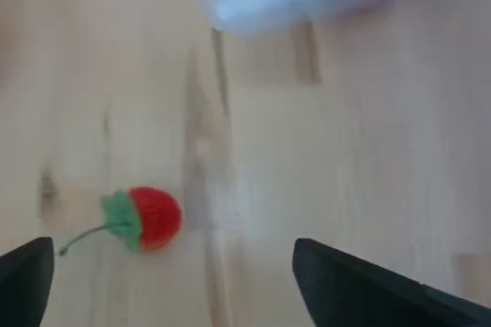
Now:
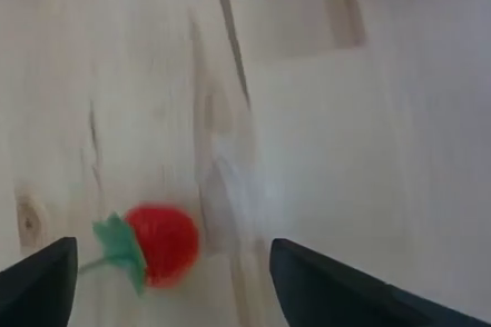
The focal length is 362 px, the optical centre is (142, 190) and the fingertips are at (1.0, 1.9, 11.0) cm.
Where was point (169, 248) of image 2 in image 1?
[158, 220]
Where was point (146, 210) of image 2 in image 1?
[143, 190]
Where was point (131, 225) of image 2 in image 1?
[131, 199]
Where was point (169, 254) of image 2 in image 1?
[158, 225]
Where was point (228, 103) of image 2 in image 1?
[213, 117]
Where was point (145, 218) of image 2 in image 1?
[142, 195]
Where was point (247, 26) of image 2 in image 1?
[233, 58]
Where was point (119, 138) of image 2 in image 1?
[126, 134]
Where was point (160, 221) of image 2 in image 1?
[153, 200]
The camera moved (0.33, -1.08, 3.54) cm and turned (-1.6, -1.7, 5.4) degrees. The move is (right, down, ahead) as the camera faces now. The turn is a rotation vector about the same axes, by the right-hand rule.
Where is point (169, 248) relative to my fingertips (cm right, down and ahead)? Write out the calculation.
In image 1: (158, 220)
Lens distortion: small
Without the rotation = (158, 220) rotated by (1.6, 1.7, -5.4) degrees = (171, 208)
Parallax in y = 208 - 248 = -40 px
Pixels from centre = 208 - 190 = 18 px
Depth = (focal length * move down - pixels from centre * move ahead) / parallax = (362 * (-1.08) - 18 * 3.54) / (-40) = (-390.96 - 63.72) / (-40) = -454.68 / (-40) = 11.4 cm
Right of the camera = (x - centre x) * depth / focal length = (169 - 142) * 11.4 / 362 = 0.9 cm
Down from the camera = (y - centre y) * depth / focal length = (248 - 190) * 11.4 / 362 = 1.8 cm
Offset = (right, down, depth) - fingertips = (0.9, 1.8, 11.4) - (1.0, 1.9, 11.0) = (-0.1, -0.1, 0.4) cm
If I closed now, would that point be between the fingertips? yes
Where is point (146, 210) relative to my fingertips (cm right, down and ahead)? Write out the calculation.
In image 1: (143, 190)
Lens distortion: small
Without the rotation = (143, 190) rotated by (1.6, 1.7, -5.4) degrees = (153, 179)
Parallax in y = 179 - 210 = -31 px
Pixels from centre = 179 - 190 = -11 px
Depth = (focal length * move down - pixels from centre * move ahead) / parallax = (362 * (-1.08) - (-11) * 3.54) / (-31) = (-390.96 - (-38.94)) / (-31) = -352.02 / (-31) = 11.4 cm
Right of the camera = (x - centre x) * depth / focal length = (146 - 142) * 11.4 / 362 = 0.1 cm
Down from the camera = (y - centre y) * depth / focal length = (210 - 190) * 11.4 / 362 = 0.6 cm
Offset = (right, down, depth) - fingertips = (0.1, 0.6, 11.4) - (1.0, 1.9, 11.0) = (-0.9, -1.3, 0.4) cm
If I closed now, would that point be between the fingertips? maybe
